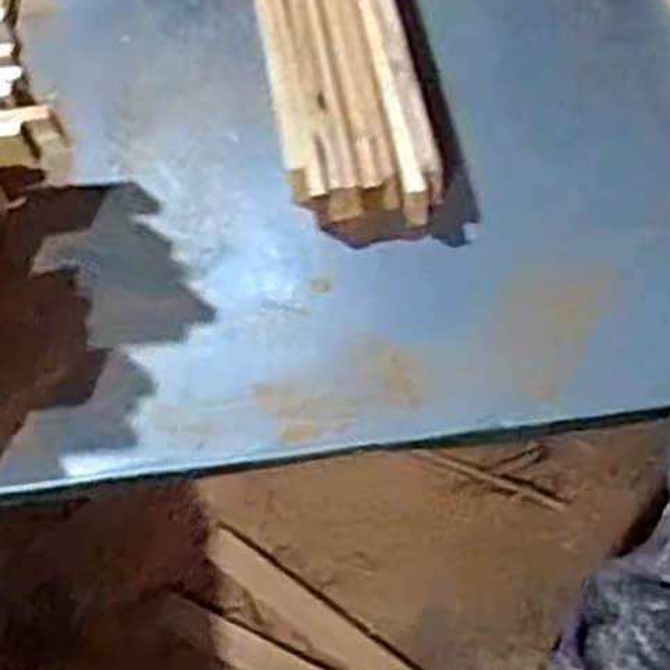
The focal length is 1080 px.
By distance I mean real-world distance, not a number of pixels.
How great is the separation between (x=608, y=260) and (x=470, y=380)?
173mm

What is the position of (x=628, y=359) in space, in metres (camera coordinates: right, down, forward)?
(0.250, 0.020, 0.932)

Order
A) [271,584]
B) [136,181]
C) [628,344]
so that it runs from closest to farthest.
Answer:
[628,344] < [136,181] < [271,584]

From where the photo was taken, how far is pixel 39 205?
102.7cm

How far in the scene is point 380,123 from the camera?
3.307 feet

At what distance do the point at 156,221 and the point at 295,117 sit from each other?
6.50 inches

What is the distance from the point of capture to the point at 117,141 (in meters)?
1.066

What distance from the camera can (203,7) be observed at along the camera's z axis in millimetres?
1177

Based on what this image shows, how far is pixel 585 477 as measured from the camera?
1.553 m

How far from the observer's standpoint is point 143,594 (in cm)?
146.7

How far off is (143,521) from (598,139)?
2.657 feet

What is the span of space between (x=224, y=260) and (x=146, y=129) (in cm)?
18.1

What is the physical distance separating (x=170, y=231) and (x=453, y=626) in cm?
74.4

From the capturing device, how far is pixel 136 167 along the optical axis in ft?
3.453

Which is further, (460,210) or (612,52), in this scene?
(612,52)

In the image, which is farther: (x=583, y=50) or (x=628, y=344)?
(x=583, y=50)

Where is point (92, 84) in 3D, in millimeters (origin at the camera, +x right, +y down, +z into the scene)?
(-253, -261, 1112)

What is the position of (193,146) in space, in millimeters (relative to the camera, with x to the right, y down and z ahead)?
(-142, -189, 1077)

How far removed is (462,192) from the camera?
3.318ft

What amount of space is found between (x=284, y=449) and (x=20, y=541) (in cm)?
68.1

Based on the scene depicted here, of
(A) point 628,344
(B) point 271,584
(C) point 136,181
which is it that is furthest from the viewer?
(B) point 271,584

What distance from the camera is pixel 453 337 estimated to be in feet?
3.177

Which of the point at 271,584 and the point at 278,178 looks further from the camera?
the point at 271,584
